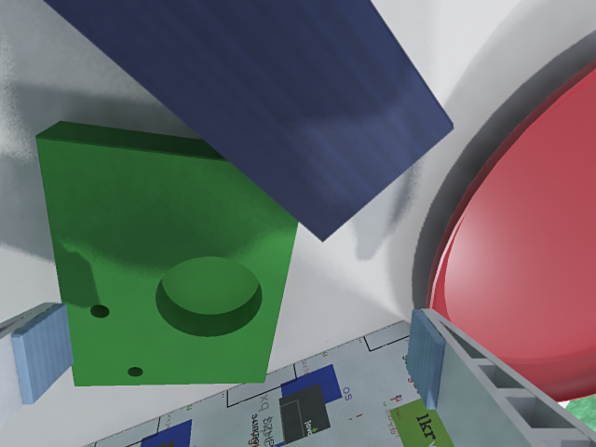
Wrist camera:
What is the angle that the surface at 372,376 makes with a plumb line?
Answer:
0 deg
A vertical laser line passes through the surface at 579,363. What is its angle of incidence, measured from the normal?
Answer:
29 deg
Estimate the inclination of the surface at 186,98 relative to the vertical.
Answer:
90 deg
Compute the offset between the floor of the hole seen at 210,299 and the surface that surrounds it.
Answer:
12 millimeters
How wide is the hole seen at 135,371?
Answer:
6 millimeters
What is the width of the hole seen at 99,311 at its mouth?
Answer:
6 millimeters
